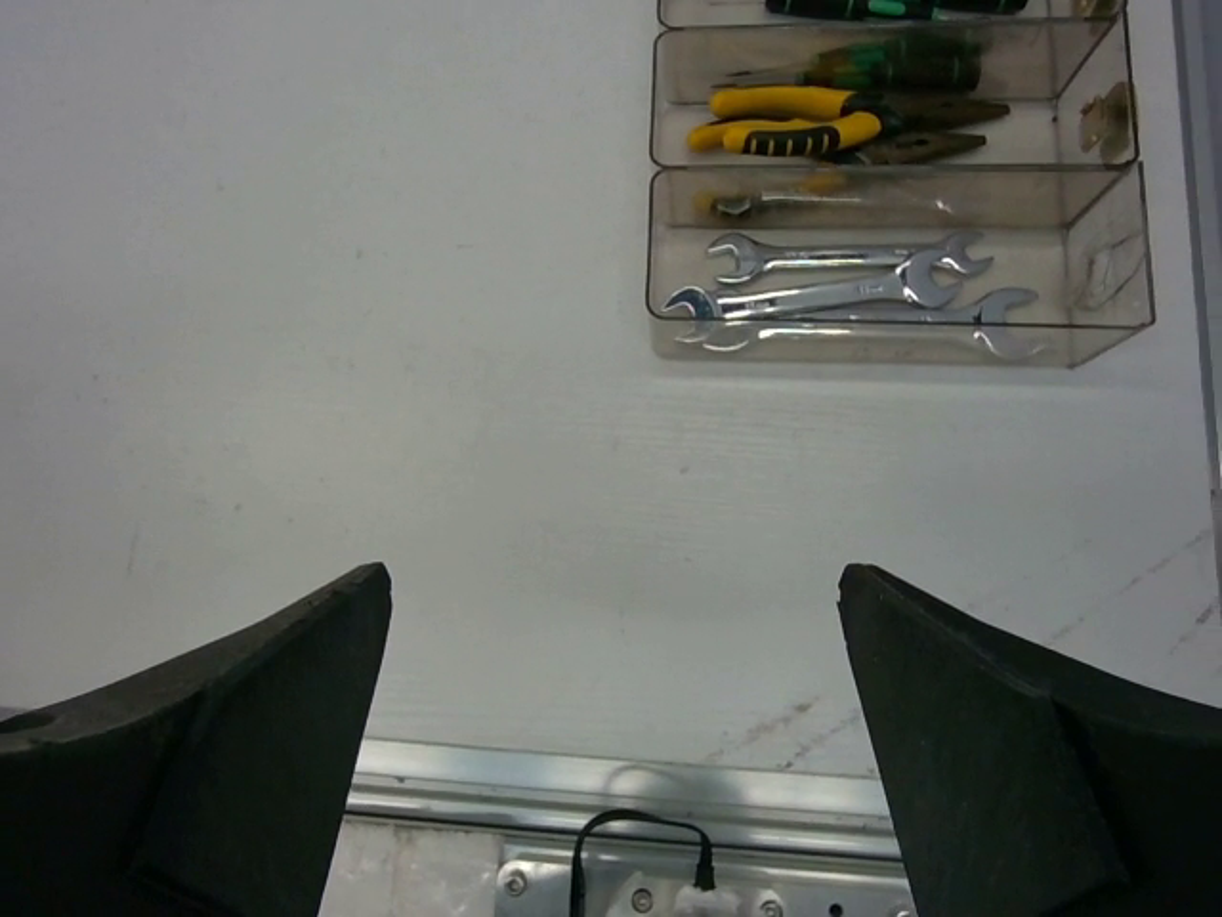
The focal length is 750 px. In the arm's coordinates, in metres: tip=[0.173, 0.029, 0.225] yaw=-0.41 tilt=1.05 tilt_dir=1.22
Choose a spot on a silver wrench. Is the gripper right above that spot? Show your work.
Silver wrench: pixel (990, 314)
Going straight down, the gripper lands at: (657, 606)
Error right in the image ≈ 0.178 m
Error up in the image ≈ 0.148 m
Image right, in the arm's axes = (cos(yaw), sin(yaw)) = (cos(-0.41), sin(-0.41)) = (0.917, -0.399)
Image up, in the arm's axes = (-sin(yaw), cos(yaw)) = (0.399, 0.917)
Move = error right × image right + error up × image up = 0.178 × (0.917, -0.399) + 0.148 × (0.399, 0.917) = (0.222, 0.065) m
Target = tip + move = (0.173, 0.029) + (0.222, 0.065) = (0.395, 0.094) m
Distance to move = √(0.222² + 0.065²) = 0.231 m
Lined up (within 0.02 m)? 0.231 ≥ 0.02, so no
